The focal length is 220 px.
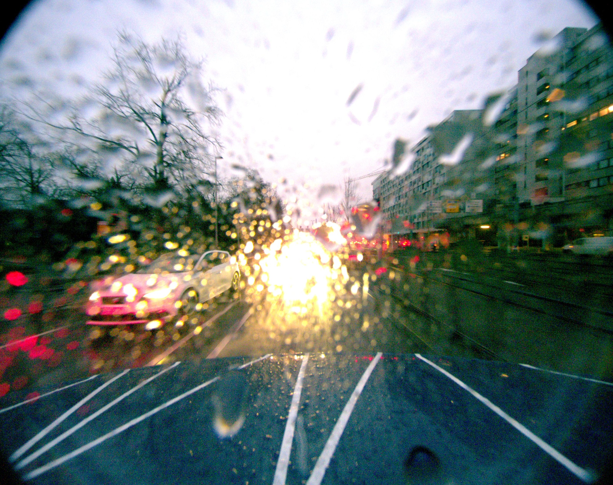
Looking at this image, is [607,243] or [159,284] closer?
[159,284]

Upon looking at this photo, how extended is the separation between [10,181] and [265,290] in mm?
17076

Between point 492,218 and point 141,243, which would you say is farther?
point 141,243

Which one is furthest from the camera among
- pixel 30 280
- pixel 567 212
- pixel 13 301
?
pixel 567 212

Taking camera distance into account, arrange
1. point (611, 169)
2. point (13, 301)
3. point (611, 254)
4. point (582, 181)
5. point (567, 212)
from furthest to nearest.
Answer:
point (582, 181) → point (611, 169) → point (567, 212) → point (611, 254) → point (13, 301)

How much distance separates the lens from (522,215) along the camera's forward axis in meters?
33.9

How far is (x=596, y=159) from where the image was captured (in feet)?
115

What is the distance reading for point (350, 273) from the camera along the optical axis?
10.6 meters

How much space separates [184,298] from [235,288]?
2.61 m

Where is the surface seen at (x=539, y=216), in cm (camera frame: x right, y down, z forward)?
(2922, -362, 2710)

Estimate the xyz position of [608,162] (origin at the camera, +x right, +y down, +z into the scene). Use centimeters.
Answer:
(4702, -1290, 3369)

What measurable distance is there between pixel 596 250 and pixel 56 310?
3781 cm

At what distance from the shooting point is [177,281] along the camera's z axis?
4743 millimetres

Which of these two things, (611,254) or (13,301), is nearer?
(13,301)

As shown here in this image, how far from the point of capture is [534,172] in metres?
42.0

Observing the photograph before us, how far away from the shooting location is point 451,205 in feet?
98.1

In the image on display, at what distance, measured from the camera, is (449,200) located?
29.9 metres

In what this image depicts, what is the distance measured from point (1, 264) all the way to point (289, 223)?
148 ft

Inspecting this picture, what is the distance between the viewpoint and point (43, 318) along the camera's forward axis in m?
5.55

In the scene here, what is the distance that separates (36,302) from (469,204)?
39.4m

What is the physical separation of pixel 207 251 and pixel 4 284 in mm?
10063

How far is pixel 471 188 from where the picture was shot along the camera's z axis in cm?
2985

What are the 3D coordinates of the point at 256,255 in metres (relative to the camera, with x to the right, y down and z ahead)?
(-6.58, 1.32, 27.71)
